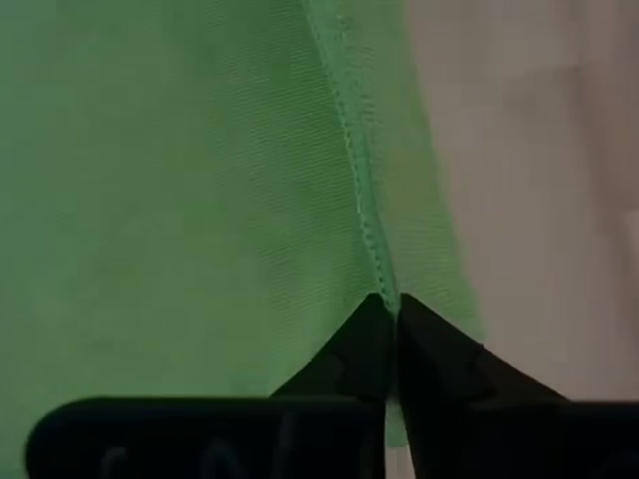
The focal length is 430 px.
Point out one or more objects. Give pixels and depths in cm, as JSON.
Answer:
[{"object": "green towel", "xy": [128, 200], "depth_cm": 20.2}]

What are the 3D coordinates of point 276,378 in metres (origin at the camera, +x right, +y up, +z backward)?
(-0.018, -0.060, -0.188)

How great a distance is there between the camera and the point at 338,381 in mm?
63

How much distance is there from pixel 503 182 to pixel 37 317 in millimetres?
220

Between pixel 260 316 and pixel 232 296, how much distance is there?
0.61 inches

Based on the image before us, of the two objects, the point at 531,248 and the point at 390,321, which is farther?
the point at 531,248

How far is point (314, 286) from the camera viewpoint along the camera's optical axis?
0.19m

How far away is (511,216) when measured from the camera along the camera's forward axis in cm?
19.9

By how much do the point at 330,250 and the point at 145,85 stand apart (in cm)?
11.5

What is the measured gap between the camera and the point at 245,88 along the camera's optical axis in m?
0.20

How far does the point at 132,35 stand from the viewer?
0.679 feet

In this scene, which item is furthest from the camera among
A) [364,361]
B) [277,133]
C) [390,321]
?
[277,133]

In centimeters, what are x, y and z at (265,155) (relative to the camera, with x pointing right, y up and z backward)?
(-2.4, 3.8, -19.7)

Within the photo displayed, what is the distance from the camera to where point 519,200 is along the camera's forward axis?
0.20 metres

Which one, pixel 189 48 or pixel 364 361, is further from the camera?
pixel 189 48

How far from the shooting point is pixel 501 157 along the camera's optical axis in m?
0.20

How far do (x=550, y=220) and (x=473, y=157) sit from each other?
0.05 metres

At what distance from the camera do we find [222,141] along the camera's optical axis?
200 mm
